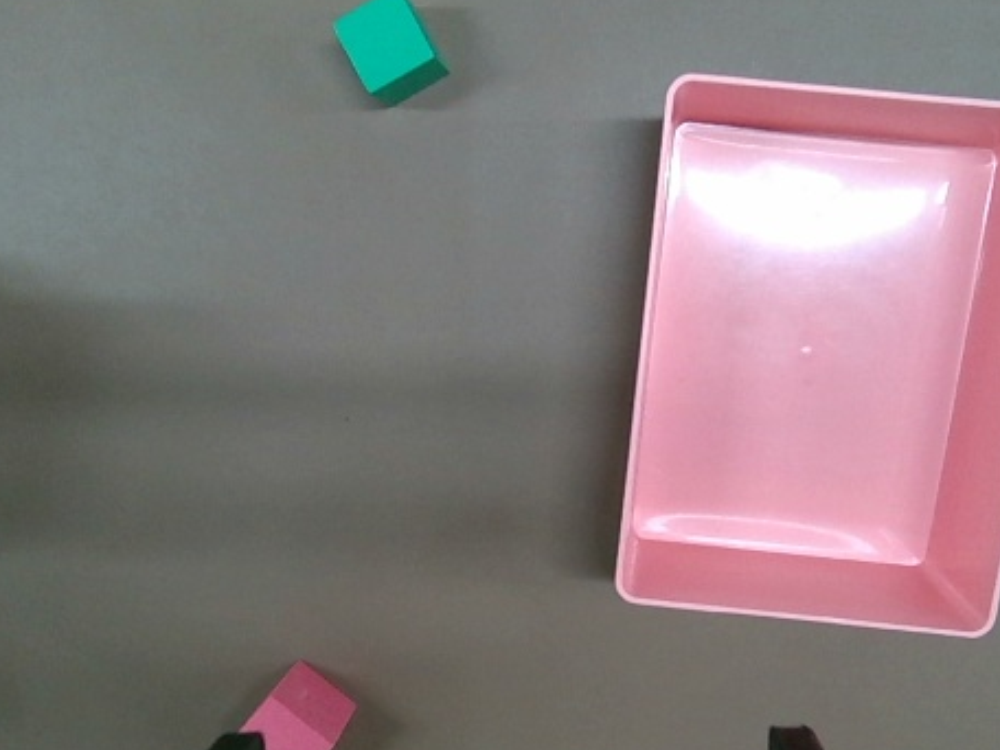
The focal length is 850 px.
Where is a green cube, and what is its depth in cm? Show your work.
Pixel: (391, 53)
Edge pixels: (355, 66), (425, 28)
Span in the image = sqrt((425 - 355)^2 + (66 - 28)^2) = 80 px
Actual span ≈ 5.0 cm
Distance = focal length * actual span / span in the image = 850 * 5.0 / 80 = 53.1 cm
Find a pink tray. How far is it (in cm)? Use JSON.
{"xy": [860, 246], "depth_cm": 58.7}
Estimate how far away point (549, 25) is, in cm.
56.8
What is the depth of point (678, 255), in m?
0.596
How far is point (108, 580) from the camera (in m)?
0.675
